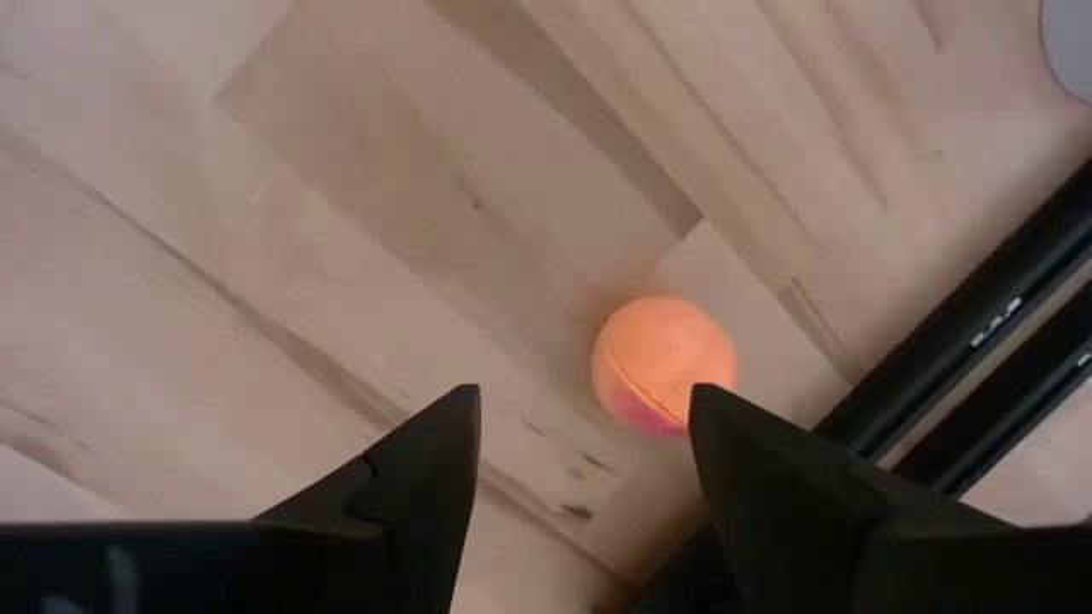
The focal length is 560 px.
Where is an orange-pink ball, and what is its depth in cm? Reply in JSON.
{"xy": [666, 365], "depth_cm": 18.4}
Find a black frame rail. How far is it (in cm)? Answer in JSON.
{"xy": [956, 367], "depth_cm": 23.9}
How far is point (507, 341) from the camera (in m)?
0.213
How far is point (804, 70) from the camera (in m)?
0.206
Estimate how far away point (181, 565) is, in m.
0.035
